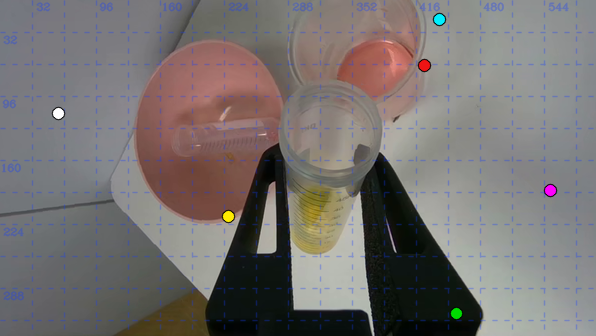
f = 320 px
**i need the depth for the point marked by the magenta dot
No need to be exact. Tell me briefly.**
Around 24 cm.

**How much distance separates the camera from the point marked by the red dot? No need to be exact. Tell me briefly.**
It's 27 cm away.

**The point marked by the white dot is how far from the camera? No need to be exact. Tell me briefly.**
Close to 30 cm.

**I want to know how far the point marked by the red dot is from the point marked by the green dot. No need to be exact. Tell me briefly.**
Just about 25 cm.

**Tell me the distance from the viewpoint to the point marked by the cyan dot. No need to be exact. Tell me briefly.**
The camera is 27 cm from the point marked by the cyan dot.

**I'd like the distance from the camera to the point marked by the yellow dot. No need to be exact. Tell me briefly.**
Roughly 25 cm from the viewpoint.

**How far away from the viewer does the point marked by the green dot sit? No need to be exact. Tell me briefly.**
Roughly 7 cm.

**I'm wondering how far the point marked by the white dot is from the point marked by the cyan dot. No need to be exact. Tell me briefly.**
Estimated: 35 cm.

